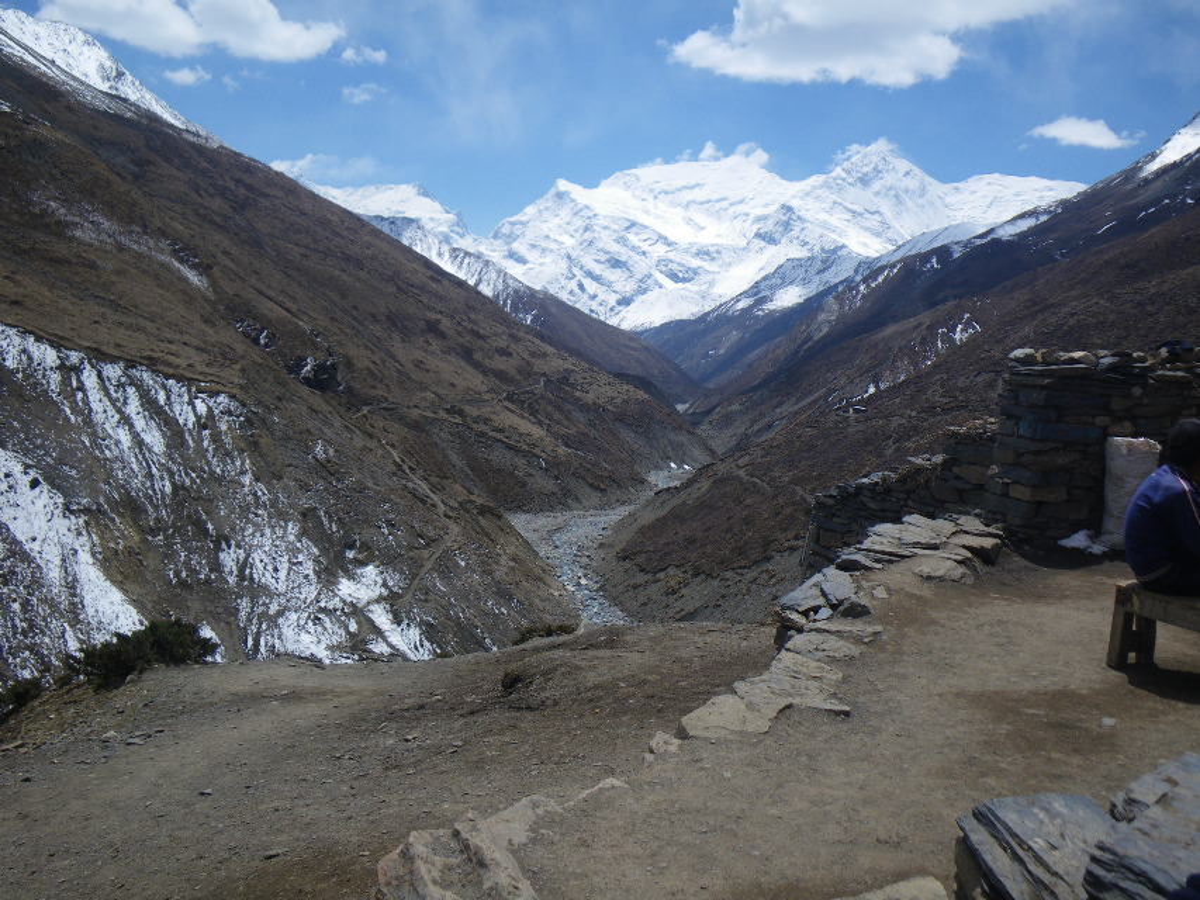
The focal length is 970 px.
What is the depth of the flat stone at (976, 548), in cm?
700.0
